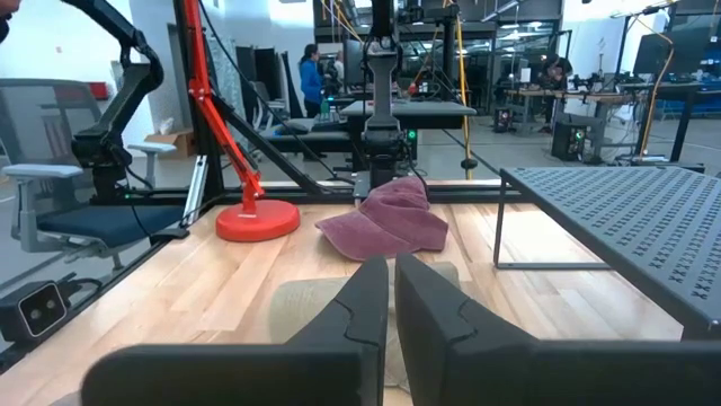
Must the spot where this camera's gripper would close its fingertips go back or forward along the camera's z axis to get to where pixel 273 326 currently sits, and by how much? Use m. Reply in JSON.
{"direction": "forward", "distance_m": 0.241}

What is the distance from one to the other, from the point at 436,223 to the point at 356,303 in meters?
0.502

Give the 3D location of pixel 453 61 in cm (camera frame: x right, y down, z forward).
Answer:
(41.3, -61.4, 155.1)

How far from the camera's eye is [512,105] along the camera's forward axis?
496.1 cm

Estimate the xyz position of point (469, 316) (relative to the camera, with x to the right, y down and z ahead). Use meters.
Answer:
(0.021, 0.020, 0.067)

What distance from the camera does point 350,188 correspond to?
81.7 cm

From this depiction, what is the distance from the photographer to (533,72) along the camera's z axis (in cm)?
472.1

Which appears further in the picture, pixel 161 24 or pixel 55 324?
pixel 161 24

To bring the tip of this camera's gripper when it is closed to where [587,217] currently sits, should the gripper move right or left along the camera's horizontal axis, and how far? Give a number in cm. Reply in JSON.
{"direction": "right", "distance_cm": 18.3}

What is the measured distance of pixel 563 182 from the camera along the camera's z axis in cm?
40.7

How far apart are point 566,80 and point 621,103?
32.32 inches

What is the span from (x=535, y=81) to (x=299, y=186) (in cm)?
489.3

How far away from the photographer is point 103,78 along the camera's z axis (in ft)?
15.647

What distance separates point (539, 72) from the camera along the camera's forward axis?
4.700 m

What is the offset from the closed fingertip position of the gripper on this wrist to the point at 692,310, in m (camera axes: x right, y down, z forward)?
(0.157, 0.034, 0.071)

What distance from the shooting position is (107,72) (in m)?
4.800

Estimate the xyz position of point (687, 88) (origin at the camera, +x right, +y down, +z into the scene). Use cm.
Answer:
(322.5, -113.8, 352.0)

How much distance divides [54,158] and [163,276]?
1.529m

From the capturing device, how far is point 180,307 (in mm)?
431

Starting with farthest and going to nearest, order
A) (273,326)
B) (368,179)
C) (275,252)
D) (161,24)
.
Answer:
(161,24) > (368,179) > (275,252) > (273,326)

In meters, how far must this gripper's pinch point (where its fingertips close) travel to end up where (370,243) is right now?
0.425

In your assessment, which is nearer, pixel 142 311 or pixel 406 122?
pixel 142 311

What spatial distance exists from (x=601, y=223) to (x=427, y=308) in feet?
0.920

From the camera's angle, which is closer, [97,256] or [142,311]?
[142,311]

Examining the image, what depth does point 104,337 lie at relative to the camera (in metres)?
0.381

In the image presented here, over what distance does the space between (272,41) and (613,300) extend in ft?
16.601

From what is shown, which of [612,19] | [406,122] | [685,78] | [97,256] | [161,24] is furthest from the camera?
[161,24]
